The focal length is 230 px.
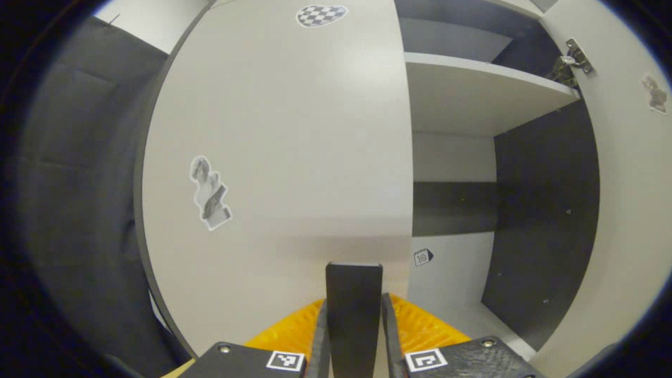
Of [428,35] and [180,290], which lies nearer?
[180,290]

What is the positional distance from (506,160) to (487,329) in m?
0.384

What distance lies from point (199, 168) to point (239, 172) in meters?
0.040

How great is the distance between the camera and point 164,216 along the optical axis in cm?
15.6

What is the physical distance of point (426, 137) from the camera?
404mm

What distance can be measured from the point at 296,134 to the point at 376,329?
14.8cm

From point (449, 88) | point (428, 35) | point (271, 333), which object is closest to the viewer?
point (271, 333)

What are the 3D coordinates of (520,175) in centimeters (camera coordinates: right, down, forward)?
(32.4, -2.6, 30.3)

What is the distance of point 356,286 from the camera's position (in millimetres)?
113

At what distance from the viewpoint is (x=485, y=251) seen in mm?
384

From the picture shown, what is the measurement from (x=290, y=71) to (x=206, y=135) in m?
0.084

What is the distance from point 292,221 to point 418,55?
0.197 meters

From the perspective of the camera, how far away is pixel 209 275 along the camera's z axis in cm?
14.9

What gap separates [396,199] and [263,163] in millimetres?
89

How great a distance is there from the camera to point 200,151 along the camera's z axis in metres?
0.152

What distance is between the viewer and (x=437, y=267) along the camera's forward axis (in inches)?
15.64

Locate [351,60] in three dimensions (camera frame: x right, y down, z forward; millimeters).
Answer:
(9, -106, 140)

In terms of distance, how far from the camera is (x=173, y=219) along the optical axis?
154 mm

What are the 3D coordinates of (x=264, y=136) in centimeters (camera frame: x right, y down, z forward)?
(-4.9, -4.0, 14.5)

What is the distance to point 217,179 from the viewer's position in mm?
149

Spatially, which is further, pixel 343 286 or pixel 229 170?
pixel 229 170

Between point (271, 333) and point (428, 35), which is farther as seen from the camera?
point (428, 35)

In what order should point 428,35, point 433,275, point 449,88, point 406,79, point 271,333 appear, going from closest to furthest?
point 271,333 < point 406,79 < point 449,88 < point 428,35 < point 433,275
